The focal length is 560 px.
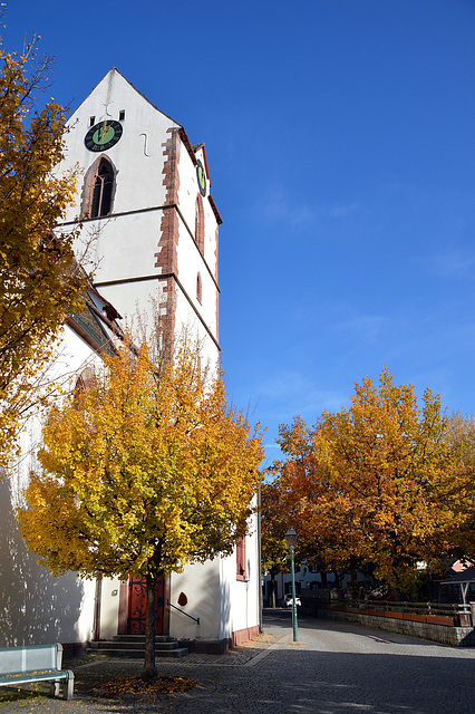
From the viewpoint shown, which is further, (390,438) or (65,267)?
(390,438)

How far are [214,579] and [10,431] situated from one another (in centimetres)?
999

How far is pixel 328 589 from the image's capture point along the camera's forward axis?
127 feet

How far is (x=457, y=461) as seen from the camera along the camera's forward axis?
27156 millimetres

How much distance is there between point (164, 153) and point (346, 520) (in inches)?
706

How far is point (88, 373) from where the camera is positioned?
15117 millimetres

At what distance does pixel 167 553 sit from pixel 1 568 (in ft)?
11.4

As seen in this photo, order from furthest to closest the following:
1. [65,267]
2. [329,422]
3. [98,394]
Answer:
1. [329,422]
2. [98,394]
3. [65,267]

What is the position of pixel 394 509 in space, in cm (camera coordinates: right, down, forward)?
(656, 637, 2336)

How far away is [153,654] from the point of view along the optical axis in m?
9.94

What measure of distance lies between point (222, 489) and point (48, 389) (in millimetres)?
3912

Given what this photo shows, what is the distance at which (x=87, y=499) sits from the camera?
8953mm

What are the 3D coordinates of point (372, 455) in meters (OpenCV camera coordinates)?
(6.04, 4.40, 24.89)

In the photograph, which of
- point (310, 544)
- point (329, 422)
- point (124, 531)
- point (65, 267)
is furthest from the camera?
point (310, 544)

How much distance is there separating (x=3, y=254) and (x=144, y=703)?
675 cm

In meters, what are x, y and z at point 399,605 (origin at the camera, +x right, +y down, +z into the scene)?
(6.75, 10.33, 23.22)

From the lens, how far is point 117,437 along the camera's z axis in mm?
9516

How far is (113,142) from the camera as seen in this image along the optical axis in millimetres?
25000

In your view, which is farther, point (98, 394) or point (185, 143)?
point (185, 143)

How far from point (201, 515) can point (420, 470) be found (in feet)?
55.5

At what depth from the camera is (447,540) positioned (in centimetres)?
2473

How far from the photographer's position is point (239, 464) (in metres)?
10.4

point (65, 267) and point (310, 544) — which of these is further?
point (310, 544)
